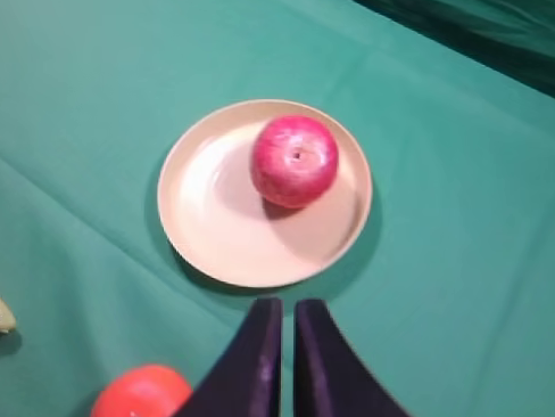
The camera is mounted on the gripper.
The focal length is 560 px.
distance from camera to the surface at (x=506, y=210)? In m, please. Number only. 0.496
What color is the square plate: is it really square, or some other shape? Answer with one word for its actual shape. Round
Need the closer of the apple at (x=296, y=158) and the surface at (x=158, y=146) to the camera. apple at (x=296, y=158)
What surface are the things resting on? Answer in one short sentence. They are resting on a green cloth.
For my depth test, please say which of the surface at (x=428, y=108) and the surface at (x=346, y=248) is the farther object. surface at (x=428, y=108)
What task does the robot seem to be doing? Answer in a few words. Putting fruit on a plate
